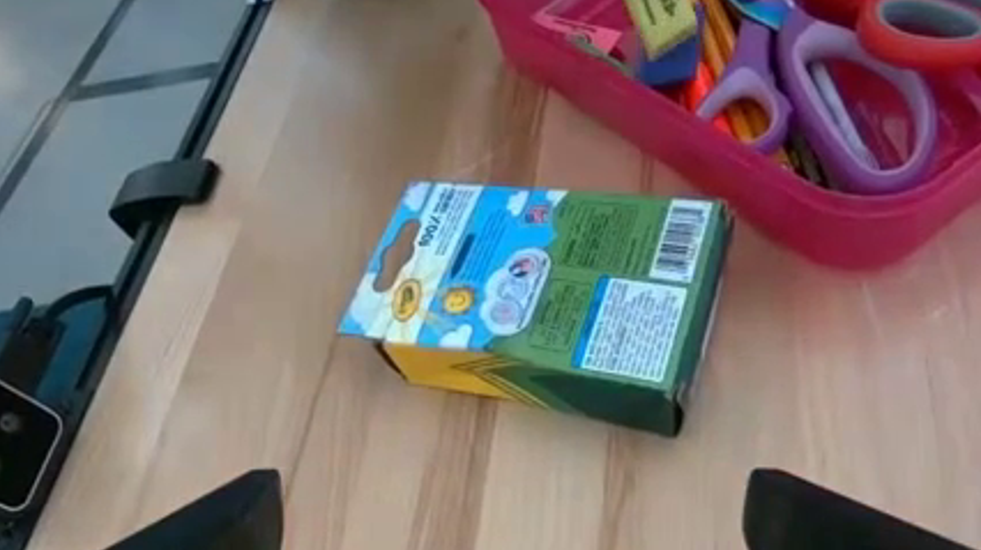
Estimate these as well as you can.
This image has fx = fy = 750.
Q: In this image, would the case at column 899, row 159 be right or left of the crayon box at column 551, row 300?
A: right
Q: Which vertical direction in the frame gets the crayon box at column 551, row 300 over to the case at column 899, row 159?
A: up
